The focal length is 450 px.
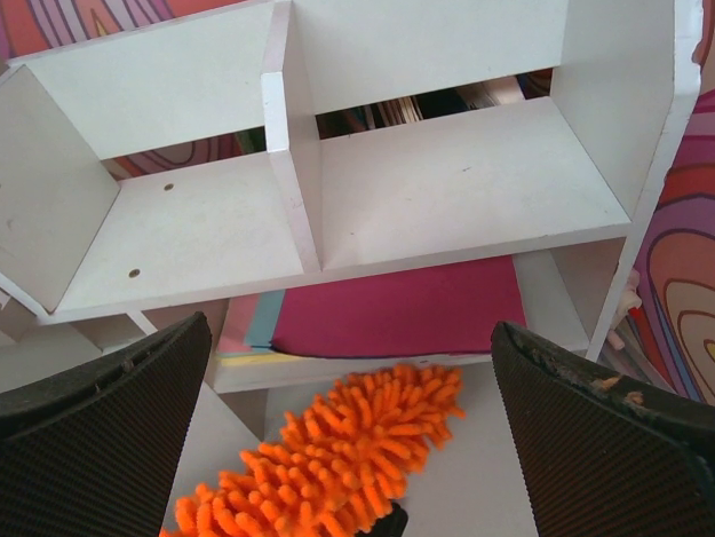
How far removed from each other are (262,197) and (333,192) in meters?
0.056

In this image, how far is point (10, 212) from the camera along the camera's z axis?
0.922 ft

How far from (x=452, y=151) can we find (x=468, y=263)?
0.390 feet

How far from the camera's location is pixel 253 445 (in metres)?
0.475

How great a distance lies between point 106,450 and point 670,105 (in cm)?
24.5

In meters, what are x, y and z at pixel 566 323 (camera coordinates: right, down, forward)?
(0.169, 0.044, 0.365)

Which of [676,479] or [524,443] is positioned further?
[524,443]

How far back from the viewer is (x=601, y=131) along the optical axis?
0.272 meters

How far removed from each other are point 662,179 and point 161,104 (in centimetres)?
32.6

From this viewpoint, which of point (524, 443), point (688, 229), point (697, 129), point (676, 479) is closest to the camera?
point (676, 479)

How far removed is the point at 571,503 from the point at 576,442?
0.045 ft

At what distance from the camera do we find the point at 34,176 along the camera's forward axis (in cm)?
30.3

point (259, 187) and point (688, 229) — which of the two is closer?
point (259, 187)

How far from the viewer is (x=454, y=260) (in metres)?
0.275

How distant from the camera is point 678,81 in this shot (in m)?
0.196

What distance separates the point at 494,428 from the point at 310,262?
0.926 feet

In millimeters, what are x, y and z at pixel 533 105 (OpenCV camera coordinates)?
(134, -124, 346)

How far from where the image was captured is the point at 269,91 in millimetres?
217

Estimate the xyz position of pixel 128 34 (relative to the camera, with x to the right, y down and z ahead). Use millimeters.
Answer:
(-153, -156, 301)

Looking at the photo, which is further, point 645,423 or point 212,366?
point 212,366

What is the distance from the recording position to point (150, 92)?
1.070 feet

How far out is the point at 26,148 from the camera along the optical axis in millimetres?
301

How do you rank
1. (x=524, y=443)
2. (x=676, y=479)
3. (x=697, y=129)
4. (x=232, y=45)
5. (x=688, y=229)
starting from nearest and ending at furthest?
(x=676, y=479) < (x=524, y=443) < (x=232, y=45) < (x=697, y=129) < (x=688, y=229)
